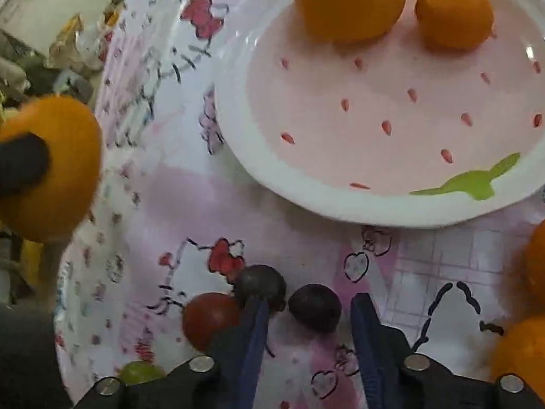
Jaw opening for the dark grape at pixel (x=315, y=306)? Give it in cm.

2.2 cm

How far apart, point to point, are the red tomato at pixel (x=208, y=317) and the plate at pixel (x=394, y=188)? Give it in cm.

9.8 cm

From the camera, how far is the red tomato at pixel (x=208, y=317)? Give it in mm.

132 mm

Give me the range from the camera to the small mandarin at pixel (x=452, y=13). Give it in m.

0.125 m

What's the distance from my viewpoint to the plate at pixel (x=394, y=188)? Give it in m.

0.132 m

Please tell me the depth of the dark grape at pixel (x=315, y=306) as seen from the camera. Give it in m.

0.127 m

